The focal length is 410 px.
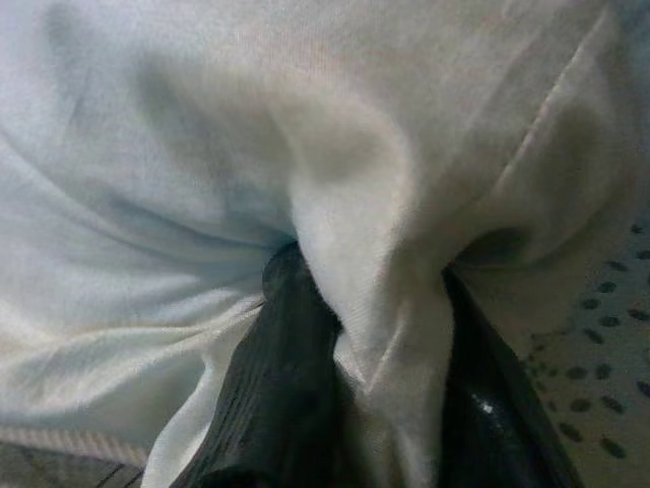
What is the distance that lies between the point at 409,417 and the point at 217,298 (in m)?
0.058

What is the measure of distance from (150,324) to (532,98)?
91 mm

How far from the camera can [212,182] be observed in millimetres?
74

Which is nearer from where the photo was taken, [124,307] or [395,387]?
[395,387]

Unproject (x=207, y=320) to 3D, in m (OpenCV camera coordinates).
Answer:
(-0.028, 0.019, 0.100)

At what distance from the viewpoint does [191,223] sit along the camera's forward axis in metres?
0.080

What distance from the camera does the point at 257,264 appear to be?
92 mm

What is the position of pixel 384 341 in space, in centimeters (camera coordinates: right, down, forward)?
(0.8, 1.4, 5.7)

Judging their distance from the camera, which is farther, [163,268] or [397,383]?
[163,268]

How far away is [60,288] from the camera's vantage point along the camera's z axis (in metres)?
0.103

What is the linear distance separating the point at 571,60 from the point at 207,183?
0.201ft

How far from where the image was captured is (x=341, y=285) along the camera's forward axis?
0.197 ft

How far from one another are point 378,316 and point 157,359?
65mm

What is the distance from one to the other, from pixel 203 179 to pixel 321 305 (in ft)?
0.104

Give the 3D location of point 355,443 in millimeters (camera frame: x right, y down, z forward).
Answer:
(5, 30, 61)

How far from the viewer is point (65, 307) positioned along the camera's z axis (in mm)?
104

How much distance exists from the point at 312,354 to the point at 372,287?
12 millimetres

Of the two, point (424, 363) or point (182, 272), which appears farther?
point (182, 272)

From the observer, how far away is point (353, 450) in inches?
2.40

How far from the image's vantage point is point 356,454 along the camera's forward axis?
6.1 centimetres

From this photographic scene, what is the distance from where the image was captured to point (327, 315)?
0.061 metres
